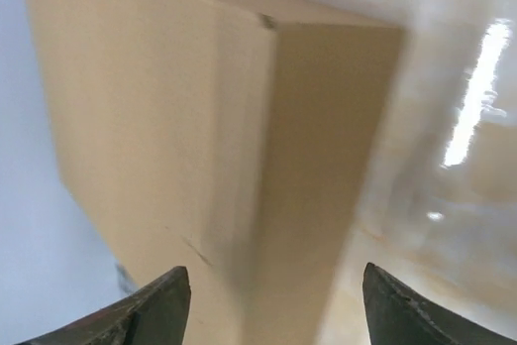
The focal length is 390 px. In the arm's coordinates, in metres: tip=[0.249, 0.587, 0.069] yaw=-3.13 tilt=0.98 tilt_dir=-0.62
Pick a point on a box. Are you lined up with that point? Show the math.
Box: pixel (215, 106)
Spot straight below the gripper: (277, 274)
Gap right in the image: about -0.006 m
Gap up in the image: about 0.062 m
Image right, in the arm's axes = (cos(yaw), sin(yaw)) = (cos(-3.13), sin(-3.13)) = (-1.000, -0.012)
Image up, in the arm's axes = (-sin(yaw), cos(yaw)) = (0.012, -1.000)
Move = gap right * image right + gap up * image up = -0.006 * (-1.000, -0.012) + 0.062 * (0.012, -1.000) = (0.007, -0.062) m
Target = tip + move = (0.249, 0.587) + (0.007, -0.062) = (0.256, 0.525) m
Length of the move = sqrt(0.007^2 + (-0.062)^2) = 0.062 m
Lined up (within 0.02 m)? 0.062 >= 0.02, so no
